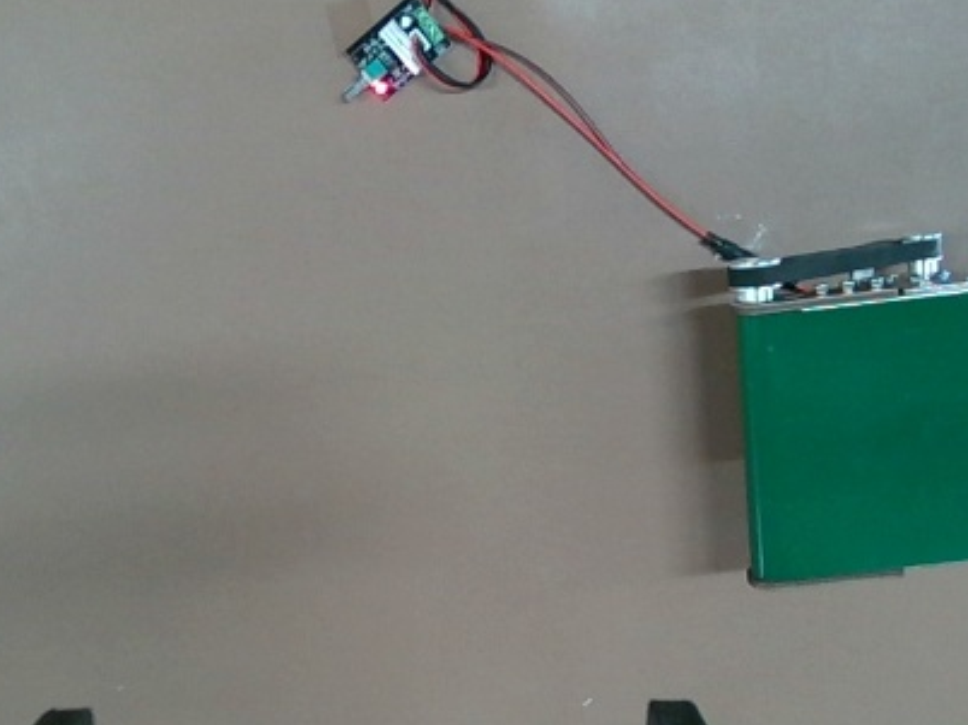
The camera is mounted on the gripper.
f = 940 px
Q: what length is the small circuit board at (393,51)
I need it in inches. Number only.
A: 2.5
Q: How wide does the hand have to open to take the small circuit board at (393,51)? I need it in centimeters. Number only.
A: 3.5
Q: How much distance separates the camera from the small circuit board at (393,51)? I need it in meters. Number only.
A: 0.510
